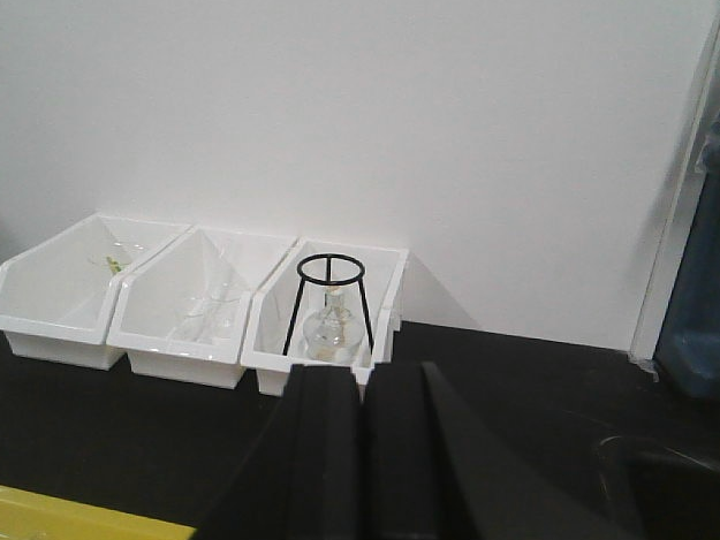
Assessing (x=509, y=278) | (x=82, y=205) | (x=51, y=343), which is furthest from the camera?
(x=82, y=205)

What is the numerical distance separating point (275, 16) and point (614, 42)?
390 millimetres

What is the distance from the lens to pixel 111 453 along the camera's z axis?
1.856ft

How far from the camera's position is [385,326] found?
60.9 cm

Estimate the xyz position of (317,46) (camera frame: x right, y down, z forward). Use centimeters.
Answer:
(-5.2, -27.2, 68.6)

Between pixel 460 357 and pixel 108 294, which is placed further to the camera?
pixel 460 357

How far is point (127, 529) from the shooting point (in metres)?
0.452

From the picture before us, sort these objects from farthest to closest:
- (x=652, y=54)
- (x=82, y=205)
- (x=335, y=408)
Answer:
1. (x=82, y=205)
2. (x=652, y=54)
3. (x=335, y=408)

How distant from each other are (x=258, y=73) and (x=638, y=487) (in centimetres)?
62.7

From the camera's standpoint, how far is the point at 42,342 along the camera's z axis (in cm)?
67.8

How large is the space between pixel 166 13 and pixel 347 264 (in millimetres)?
385

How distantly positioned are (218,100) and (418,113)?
10.32 inches

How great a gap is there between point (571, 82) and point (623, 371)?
1.199 ft

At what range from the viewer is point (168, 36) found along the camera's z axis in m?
0.714

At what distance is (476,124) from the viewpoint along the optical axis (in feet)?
2.265

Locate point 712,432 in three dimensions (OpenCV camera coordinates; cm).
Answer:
(38.6, 17.8, 63.2)

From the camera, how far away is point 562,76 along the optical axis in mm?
651

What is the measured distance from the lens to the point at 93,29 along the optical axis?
728mm

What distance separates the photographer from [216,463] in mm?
560

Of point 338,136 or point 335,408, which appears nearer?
point 335,408

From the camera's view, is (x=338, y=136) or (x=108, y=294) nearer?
(x=108, y=294)

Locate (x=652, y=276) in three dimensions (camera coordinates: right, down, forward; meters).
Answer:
(0.370, 0.009, 0.725)

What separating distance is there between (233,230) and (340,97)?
0.249m
